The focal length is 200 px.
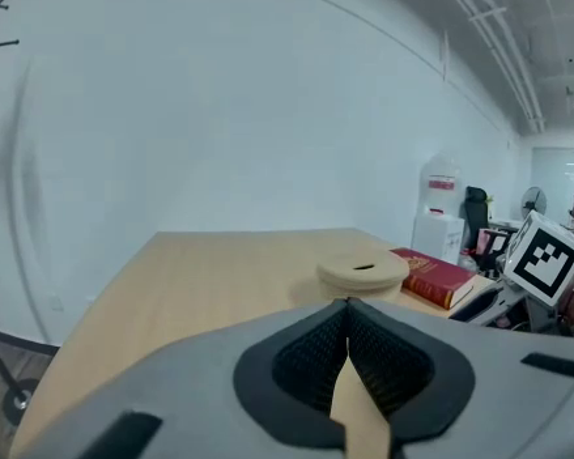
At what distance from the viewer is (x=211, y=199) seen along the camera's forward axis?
2.810 feet

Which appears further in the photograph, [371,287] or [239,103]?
[239,103]

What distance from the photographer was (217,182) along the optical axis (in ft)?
2.774

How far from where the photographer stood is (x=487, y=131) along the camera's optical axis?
138.5 cm

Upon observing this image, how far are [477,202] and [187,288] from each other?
7.924ft

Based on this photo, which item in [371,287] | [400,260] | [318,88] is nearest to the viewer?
[371,287]

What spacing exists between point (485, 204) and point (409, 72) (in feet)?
5.389

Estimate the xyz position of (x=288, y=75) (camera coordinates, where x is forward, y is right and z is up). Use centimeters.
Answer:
(78.8, -3.2, 73.0)

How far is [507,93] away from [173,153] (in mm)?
4537

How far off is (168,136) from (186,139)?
7.7 centimetres

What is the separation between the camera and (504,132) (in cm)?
153.7

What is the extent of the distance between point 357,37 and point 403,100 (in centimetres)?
51.7

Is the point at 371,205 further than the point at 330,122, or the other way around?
the point at 371,205

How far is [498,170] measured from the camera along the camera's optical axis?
1.650m

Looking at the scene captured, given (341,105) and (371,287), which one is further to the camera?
(341,105)

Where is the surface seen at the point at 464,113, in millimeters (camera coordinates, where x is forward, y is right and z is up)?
(1202, 1688, 1128)

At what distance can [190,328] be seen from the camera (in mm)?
334

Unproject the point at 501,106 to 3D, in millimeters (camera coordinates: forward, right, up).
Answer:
(1418, 3027, 1754)

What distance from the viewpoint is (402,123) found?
1028 millimetres

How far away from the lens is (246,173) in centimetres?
86.9

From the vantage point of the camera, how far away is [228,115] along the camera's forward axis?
779mm

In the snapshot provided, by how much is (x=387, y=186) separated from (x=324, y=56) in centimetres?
85.8

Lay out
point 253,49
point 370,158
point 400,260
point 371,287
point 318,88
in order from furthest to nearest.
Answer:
point 370,158 → point 318,88 → point 253,49 → point 400,260 → point 371,287
